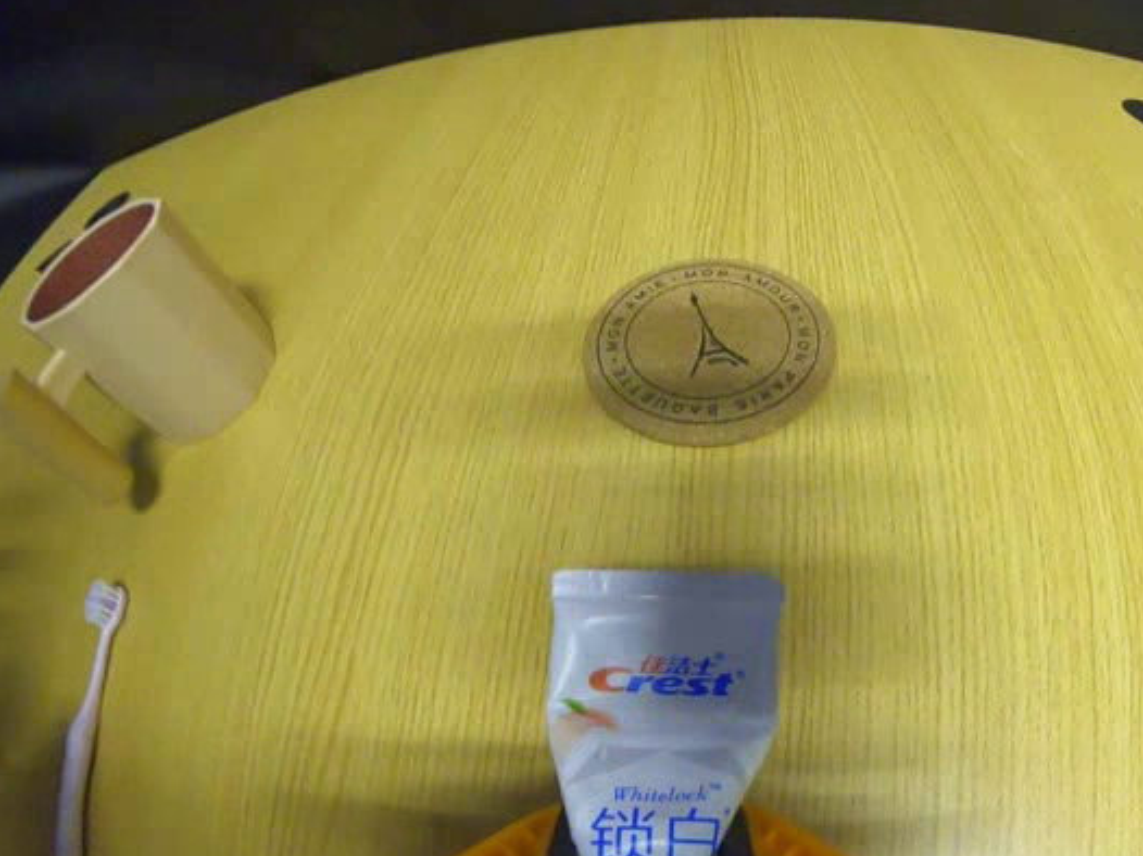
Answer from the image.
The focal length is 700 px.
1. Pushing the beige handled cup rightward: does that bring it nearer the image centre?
Yes.
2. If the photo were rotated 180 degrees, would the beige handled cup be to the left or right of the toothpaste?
Right.
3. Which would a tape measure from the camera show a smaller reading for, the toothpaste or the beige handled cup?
The toothpaste.
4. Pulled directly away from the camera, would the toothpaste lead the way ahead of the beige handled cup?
No.
